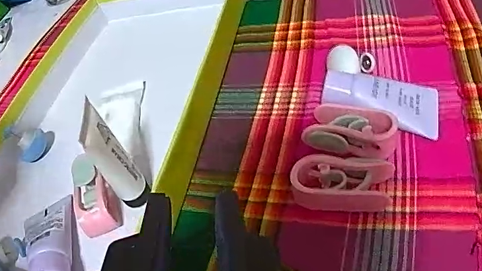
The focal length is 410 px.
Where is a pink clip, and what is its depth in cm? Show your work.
Location: (323, 181)
Endpoints: (339, 210), (343, 157)
Apparent size = √((343 − 339)² + (210 − 157)²) = 53 px
Real size ≈ 2.5 cm
Distance from the camera = focal length × real size / apparent size = 410 × 2.5 / 53 = 19.3 cm
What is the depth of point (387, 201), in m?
0.17
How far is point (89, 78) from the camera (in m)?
0.34
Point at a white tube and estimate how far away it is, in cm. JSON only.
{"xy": [415, 103], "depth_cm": 20.1}
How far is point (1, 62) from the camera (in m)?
0.45
